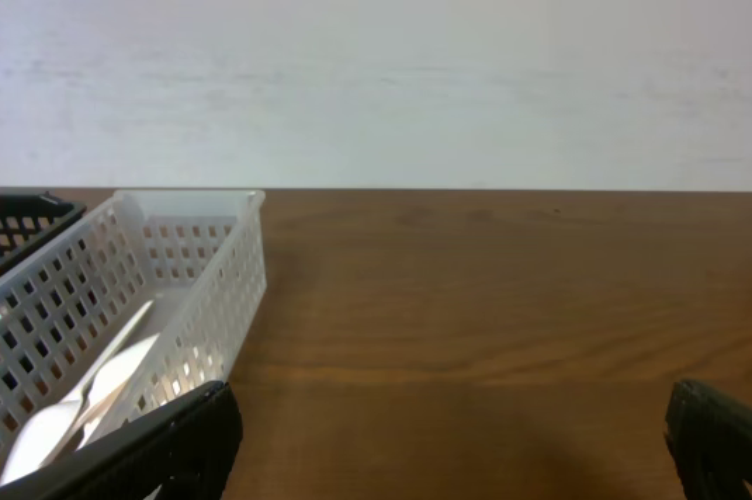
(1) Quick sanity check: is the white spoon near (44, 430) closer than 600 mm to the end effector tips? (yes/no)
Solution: Yes.
